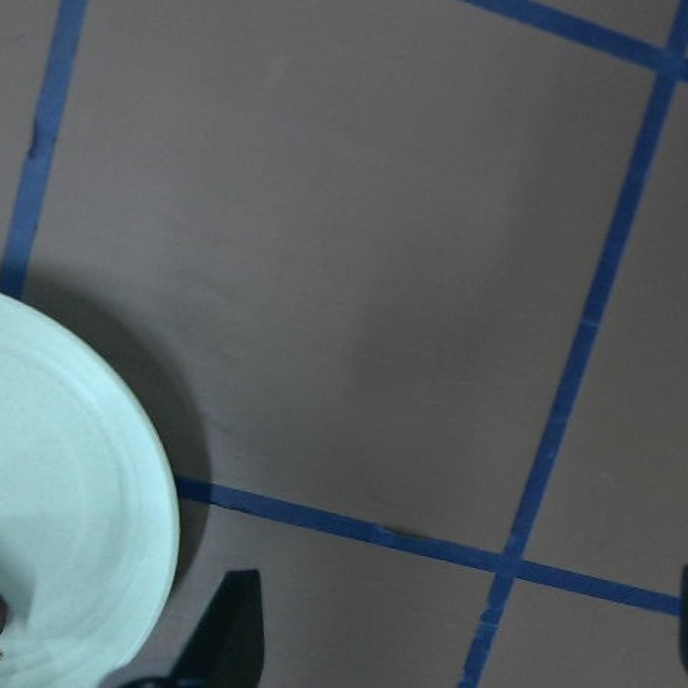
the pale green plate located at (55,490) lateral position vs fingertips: 16.1 cm to the left
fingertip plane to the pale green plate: 12.4 cm
